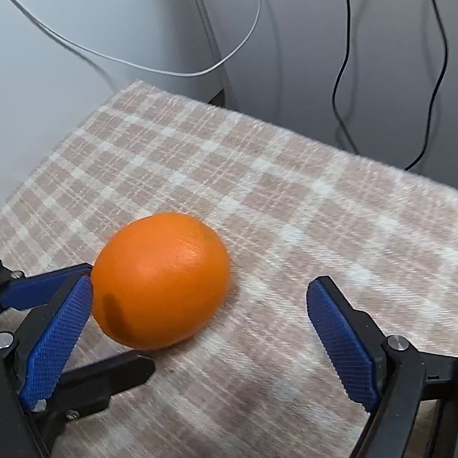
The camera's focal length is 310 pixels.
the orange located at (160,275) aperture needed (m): 0.06
